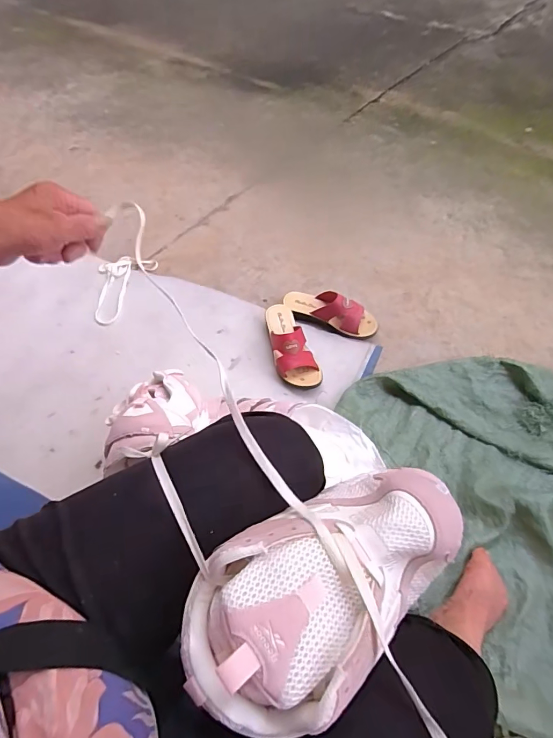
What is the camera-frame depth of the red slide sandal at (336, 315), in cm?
96.9
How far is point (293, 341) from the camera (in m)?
0.867
